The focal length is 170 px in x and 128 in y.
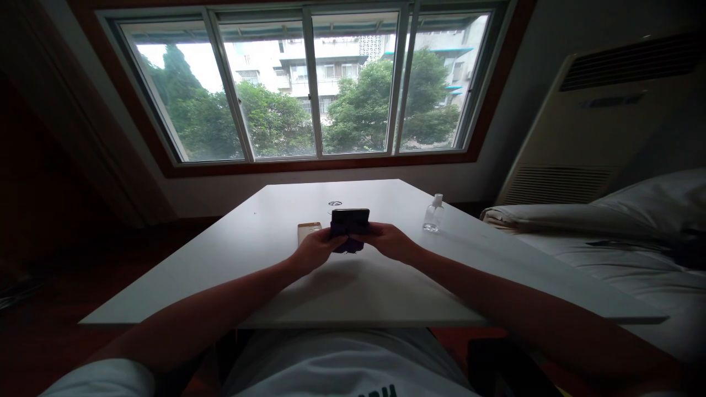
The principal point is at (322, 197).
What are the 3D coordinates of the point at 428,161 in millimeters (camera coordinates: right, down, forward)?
(1162, -522, 1889)

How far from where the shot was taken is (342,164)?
1805mm

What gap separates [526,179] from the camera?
1.692m

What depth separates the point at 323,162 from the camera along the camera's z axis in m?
1.800

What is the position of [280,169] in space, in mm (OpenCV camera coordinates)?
(-456, -407, 1879)

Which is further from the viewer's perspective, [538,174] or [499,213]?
[538,174]

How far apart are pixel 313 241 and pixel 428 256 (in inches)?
8.19

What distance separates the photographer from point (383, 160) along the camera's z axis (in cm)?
178.1

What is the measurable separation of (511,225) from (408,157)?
3.496ft

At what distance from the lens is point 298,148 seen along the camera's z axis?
718.1 centimetres

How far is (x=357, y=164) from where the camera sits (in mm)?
1797

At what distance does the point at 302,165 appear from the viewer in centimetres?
180.4

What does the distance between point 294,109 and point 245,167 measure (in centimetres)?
757.9

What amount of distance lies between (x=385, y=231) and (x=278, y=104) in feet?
29.581

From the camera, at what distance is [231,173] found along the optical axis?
1919mm

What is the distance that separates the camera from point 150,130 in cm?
159.9

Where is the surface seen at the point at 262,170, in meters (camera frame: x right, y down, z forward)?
(-0.663, -0.396, 1.891)

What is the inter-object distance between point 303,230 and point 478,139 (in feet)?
7.438

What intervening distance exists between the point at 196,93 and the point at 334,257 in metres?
7.410
